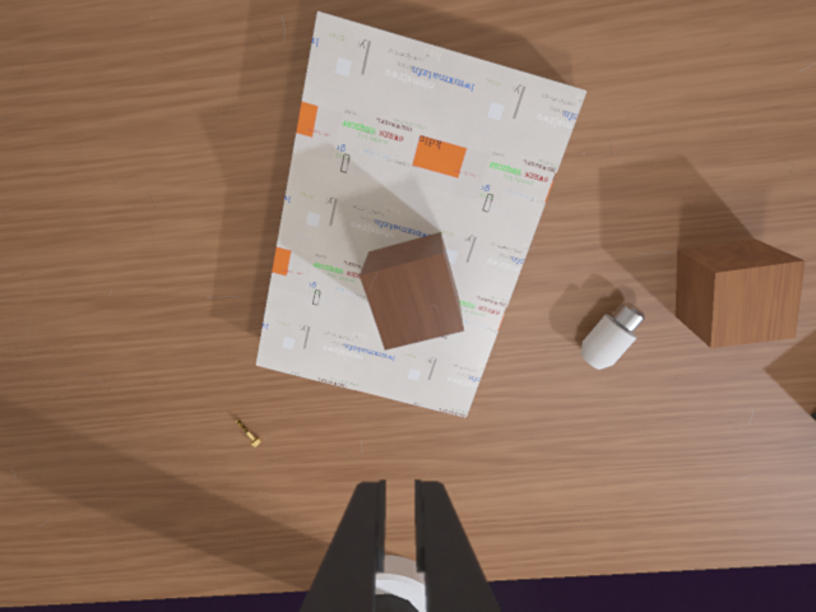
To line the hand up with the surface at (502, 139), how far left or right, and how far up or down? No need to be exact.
right by 53 mm, up by 47 mm
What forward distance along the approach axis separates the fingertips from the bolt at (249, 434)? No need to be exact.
208 mm
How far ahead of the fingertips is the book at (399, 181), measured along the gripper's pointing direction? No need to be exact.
193 mm
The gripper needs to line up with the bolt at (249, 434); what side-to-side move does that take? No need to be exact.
left by 107 mm
